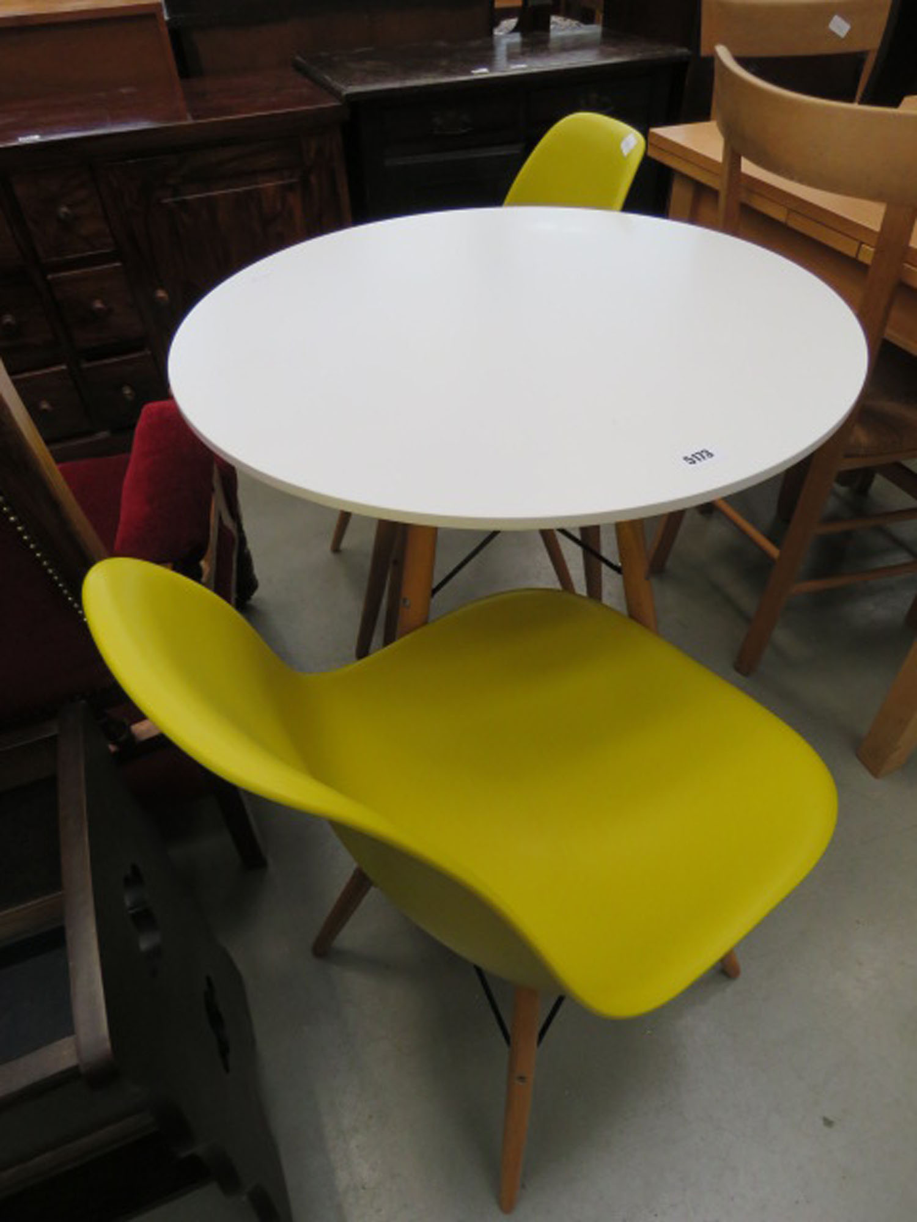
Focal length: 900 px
What is the distance between the camera and the yellow plastic chair at pixel 505,784?
A: 83 cm B: 49 cm
A
Taking depth into account, what's the distance between the yellow plastic chair at pixel 505,784 and the dark wood chest of drawers at pixel 486,111?
A: 149 cm B: 225 cm
A
please estimate depth for the dark wood chest of drawers at pixel 486,111
A: 1395 cm B: 353 cm C: 702 cm D: 177 cm
D
Range to the white round table top at pixel 516,364?
A: 88 cm B: 43 cm C: 22 cm
A
Of the two, the wooden chair leg at pixel 790,553 and the spot at pixel 703,579, which one is farther back?
A: the wooden chair leg at pixel 790,553 B: the spot at pixel 703,579
B
For the log: distance between the white round table top at pixel 516,364 and the wooden chair leg at pixel 790,553?
A: 29 cm B: 14 cm C: 61 cm D: 7 cm
C
Looking at this photo, what's the depth of the spot at pixel 597,500?
A: 316 cm B: 35 cm C: 152 cm D: 73 cm
D
What's the depth of the spot at pixel 343,421 in this frame?
A: 779 cm B: 367 cm C: 81 cm D: 173 cm
C
